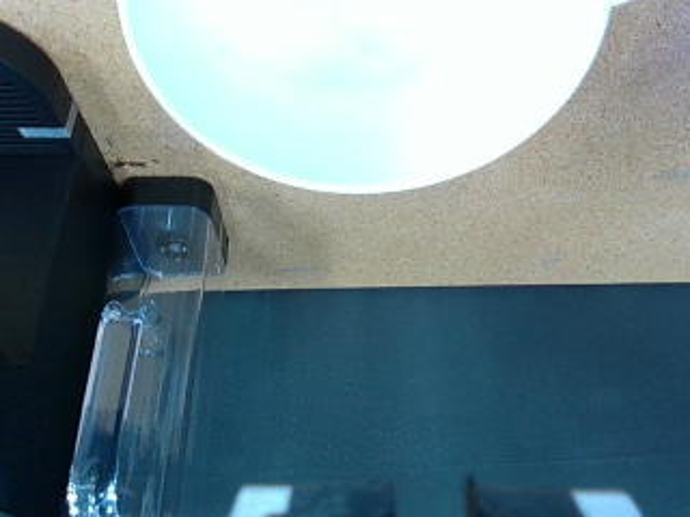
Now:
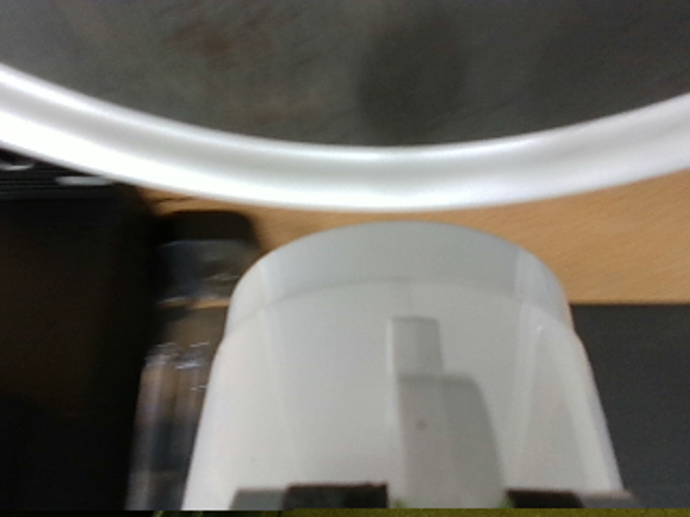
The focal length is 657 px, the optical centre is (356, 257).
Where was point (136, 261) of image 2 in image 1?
[94, 221]
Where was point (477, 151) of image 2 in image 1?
out of view
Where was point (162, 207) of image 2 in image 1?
[124, 172]
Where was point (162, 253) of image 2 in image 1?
[120, 219]
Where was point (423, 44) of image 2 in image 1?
out of view
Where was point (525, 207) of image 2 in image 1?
[481, 178]
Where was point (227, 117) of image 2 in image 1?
out of view
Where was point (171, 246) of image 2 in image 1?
[129, 210]
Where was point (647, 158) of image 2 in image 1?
out of view
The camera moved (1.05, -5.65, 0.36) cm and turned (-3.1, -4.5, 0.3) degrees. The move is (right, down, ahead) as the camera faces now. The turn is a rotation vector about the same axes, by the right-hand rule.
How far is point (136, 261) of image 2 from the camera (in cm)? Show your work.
In image 1: (94, 221)
Lens distortion: small
With the camera's turn undone = (94, 221) rotated by (3.1, 4.5, -0.3) degrees = (151, 188)
Disparity in y = 188 - 261 = -73 px
Pixels from centre = 188 - 257 = -69 px
Depth = (focal length × move down - pixels from centre × move ahead) / disparity = (657 × (-5.65) - (-69) × 0.36) / (-73) = (-3712.05 - (-24.84)) / (-73) = -3687.21 / (-73) = 50.5 cm
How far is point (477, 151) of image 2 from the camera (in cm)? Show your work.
In image 1: out of view, so can't triangulate
Depth ≈ 17.3 cm
